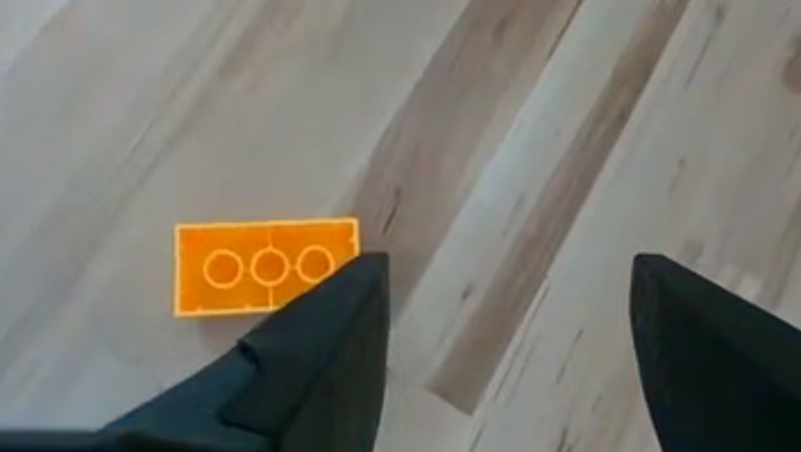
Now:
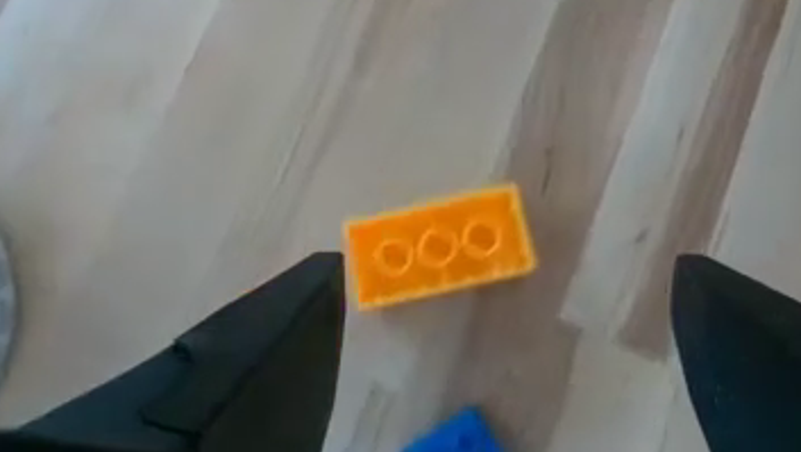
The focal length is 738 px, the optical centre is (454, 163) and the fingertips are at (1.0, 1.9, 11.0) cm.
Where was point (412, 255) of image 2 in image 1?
[243, 270]
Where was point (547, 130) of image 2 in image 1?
[400, 172]
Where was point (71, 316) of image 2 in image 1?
out of view
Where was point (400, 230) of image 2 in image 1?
[235, 242]
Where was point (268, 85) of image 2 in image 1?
[127, 68]
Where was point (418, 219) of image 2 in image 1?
[256, 234]
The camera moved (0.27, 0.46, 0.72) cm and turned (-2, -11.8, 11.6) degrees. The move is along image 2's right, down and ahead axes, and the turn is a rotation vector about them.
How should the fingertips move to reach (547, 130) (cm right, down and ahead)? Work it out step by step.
In image 1: (400, 172)
Lens distortion: small
Corrected for the turn = (400, 172) rotated by (2, 11.8, -11.6) degrees = (552, 142)
Disparity in y = 142 − 130 = 12 px
Pixels from centre = 142 − 163 = -21 px
Depth = (focal length × move down − pixels from centre × move ahead) / disparity = (738 × 0.46 − (-21) × 0.72) / 12 = (339.48 − (-15.12)) / 12 = 354.6 / 12 = 29.6 cm
Right of the camera = (x − centre x) × depth / focal length = (547 − 454) × 29.6 / 738 = 3.7 cm
Down from the camera = (y − centre y) × depth / focal length = (130 − 163) × 29.6 / 738 = -1.3 cm
From the fingertips = (right, down, depth) − fingertips = (3.7, -1.3, 29.6) − (1.0, 1.9, 11.0) = (2.7, -3.2, 18.6) cm
Between the fingers? no
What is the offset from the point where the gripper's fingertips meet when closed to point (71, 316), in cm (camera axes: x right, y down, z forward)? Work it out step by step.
In image 1: out of view, so can't triangulate
Estimated depth ≈ 27.7 cm
Right of the camera = (x − centre x) × depth / focal length = (71 − 454) × 27.7 / 738 = -14.4 cm
Down from the camera = (y − centre y) × depth / focal length = (316 − 163) × 27.7 / 738 = 5.7 cm
From the fingertips = (right, down, depth) − fingertips = (-14.4, 5.7, 27.7) − (1.0, 1.9, 11.0) = (-15.4, 3.8, 16.7) cm
Between the fingers? no
